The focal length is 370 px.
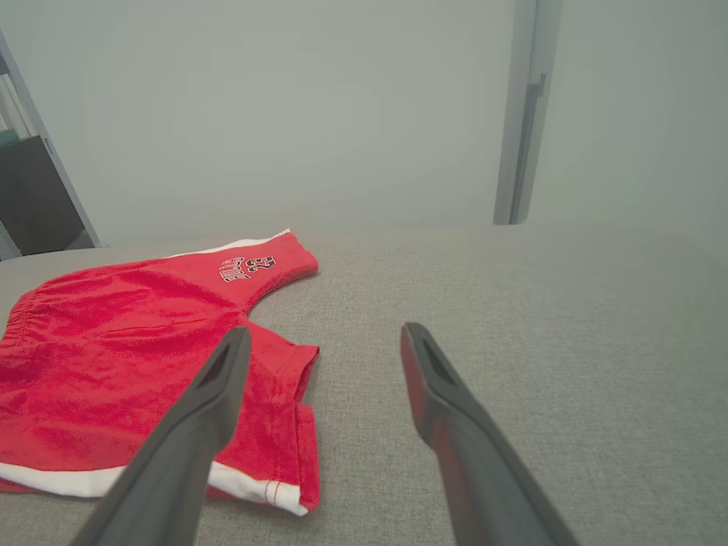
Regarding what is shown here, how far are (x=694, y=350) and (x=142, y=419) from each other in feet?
1.30

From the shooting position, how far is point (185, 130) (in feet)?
2.50

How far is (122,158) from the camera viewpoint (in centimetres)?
80.0

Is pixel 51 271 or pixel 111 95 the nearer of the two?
pixel 51 271

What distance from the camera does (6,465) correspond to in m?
0.20

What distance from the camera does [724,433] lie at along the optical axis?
0.23m

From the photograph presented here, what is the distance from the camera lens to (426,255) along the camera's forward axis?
0.43m

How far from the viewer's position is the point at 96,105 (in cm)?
74.6

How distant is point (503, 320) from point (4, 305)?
554mm

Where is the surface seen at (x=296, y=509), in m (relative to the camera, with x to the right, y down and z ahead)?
(-0.031, 0.111, 0.164)

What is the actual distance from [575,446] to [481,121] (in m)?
0.63

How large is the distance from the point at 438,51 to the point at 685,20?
0.37 m

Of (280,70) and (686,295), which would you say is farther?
(280,70)

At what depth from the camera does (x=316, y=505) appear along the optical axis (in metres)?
0.18

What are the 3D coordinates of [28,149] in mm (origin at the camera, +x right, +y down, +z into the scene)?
(-1418, -533, 1441)

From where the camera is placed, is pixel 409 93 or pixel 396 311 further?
pixel 409 93

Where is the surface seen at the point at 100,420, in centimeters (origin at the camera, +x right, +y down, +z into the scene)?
(-18.5, 10.3, 23.4)

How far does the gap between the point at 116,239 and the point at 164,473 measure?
3.458 ft

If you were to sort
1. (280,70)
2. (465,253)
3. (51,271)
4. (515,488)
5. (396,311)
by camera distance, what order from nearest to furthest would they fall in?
(515,488) → (396,311) → (465,253) → (51,271) → (280,70)

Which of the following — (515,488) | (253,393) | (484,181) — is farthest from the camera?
(484,181)

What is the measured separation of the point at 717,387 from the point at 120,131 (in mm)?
994

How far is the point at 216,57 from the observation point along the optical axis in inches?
27.25

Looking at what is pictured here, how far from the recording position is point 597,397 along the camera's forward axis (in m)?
0.25
